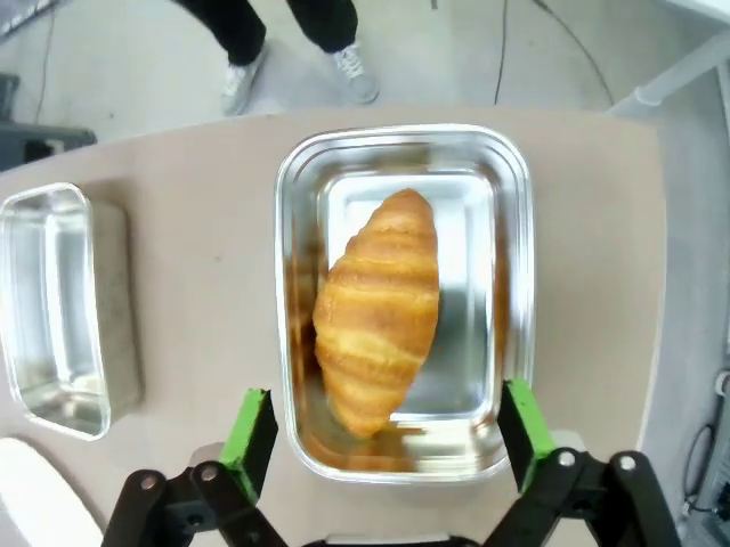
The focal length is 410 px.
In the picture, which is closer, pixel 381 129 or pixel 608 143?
pixel 381 129

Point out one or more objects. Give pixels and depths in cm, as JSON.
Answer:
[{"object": "container", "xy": [294, 296], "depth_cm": 21.5}, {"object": "bread", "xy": [379, 311], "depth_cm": 20.6}]

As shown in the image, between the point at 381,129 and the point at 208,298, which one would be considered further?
the point at 208,298

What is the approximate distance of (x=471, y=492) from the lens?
0.259 metres

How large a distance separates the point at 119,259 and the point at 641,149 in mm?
369

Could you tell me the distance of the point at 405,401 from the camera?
0.257 meters

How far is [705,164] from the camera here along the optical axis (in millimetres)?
932

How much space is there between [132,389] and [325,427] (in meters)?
0.156

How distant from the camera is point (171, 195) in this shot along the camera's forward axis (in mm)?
268

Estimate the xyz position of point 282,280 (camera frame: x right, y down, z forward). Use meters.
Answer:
(-0.042, -0.001, 0.204)

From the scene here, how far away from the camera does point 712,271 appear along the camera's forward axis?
95.9 cm

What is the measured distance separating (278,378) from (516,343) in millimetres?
155

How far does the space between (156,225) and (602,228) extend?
30.5 centimetres

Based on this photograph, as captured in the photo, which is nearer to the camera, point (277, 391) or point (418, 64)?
point (277, 391)

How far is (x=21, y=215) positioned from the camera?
0.820ft

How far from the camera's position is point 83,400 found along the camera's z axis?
29.1 cm

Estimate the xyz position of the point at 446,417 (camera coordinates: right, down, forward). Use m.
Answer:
(0.052, 0.087, 0.253)

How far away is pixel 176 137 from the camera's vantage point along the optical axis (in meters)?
0.262
